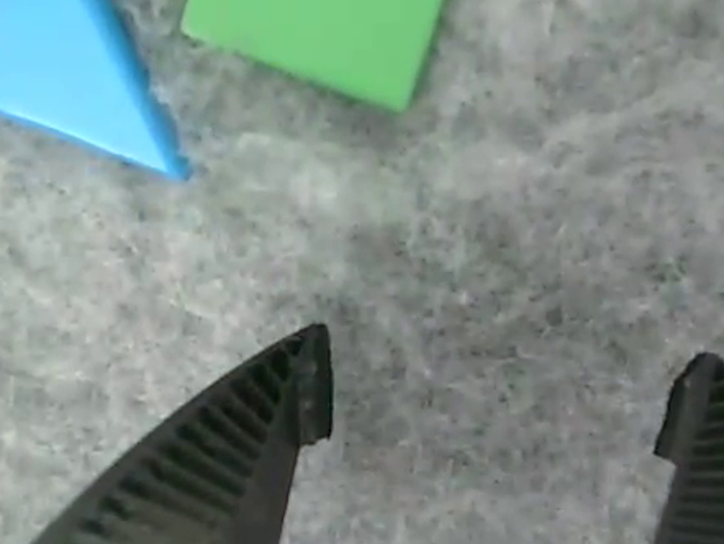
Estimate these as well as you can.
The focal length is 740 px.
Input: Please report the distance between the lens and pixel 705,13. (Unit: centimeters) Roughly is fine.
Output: Maybe 12 centimeters.
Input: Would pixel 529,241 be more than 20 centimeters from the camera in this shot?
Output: no
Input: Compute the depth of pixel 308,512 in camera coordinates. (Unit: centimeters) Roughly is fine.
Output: Roughly 13 centimeters from the viewpoint.
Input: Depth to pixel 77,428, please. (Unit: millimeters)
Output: It's 128 millimeters away.
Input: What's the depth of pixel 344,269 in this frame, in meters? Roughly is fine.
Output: Estimated at 0.12 meters.
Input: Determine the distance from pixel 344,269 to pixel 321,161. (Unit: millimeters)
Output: Straight line: 19 millimeters.
